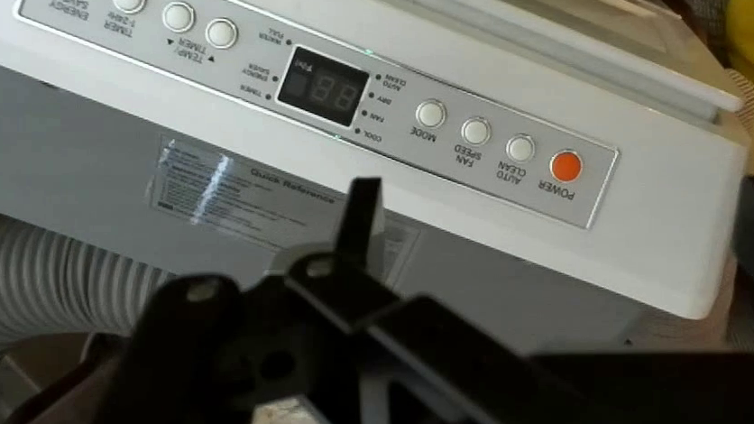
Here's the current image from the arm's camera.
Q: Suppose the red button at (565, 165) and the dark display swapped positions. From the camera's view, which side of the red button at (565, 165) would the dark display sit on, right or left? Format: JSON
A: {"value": "right"}
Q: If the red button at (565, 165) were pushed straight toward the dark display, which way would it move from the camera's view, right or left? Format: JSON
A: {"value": "left"}
